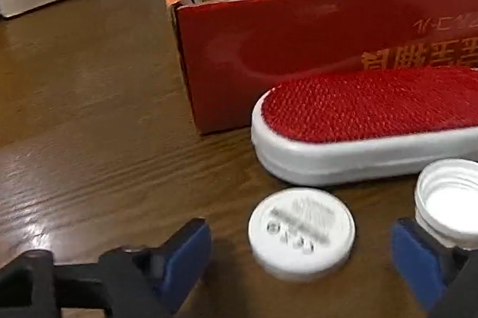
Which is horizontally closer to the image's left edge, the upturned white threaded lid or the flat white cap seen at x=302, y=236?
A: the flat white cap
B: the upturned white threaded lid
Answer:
A
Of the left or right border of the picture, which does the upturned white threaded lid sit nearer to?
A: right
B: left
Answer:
A
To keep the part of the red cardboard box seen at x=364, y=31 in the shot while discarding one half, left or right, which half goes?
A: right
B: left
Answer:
B
